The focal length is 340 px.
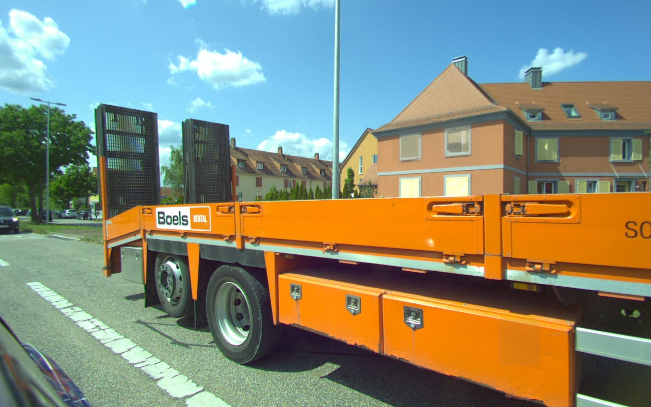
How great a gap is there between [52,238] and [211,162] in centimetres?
1616

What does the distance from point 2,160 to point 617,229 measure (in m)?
37.8

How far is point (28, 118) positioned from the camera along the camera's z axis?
94.7 feet

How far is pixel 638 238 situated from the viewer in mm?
1348

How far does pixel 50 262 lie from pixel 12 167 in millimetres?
26287

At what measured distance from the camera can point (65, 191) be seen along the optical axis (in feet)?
222

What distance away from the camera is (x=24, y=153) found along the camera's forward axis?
27162mm

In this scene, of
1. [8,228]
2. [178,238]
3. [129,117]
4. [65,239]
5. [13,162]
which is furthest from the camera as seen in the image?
[13,162]

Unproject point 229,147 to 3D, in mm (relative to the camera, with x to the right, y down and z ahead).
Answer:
(-1945, -1135, 7216)

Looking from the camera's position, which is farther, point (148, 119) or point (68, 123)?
point (68, 123)

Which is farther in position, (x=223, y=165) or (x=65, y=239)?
(x=65, y=239)

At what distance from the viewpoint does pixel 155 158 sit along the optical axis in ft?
20.2

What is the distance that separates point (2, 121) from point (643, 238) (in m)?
39.4

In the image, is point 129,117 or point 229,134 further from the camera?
point 229,134

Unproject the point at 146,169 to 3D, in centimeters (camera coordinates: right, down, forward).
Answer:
(-310, -56, 603)

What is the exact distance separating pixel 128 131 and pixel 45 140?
31635mm

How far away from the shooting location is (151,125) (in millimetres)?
6124

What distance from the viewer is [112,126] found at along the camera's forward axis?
564cm

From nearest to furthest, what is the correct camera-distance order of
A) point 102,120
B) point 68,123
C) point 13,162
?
point 102,120
point 13,162
point 68,123

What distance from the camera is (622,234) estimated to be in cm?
137

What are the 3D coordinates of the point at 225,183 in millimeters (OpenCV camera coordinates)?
(-2033, -391, 7227)

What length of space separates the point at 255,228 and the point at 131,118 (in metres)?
4.54

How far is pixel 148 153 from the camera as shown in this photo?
6085 millimetres
